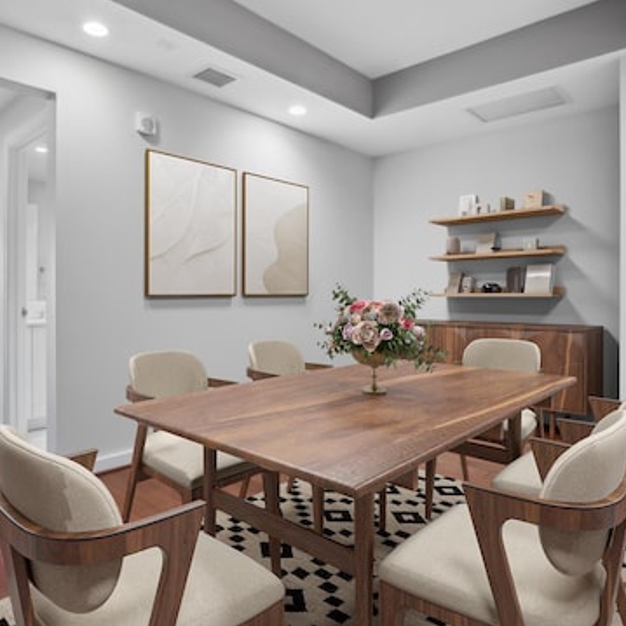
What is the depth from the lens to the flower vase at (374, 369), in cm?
198.3
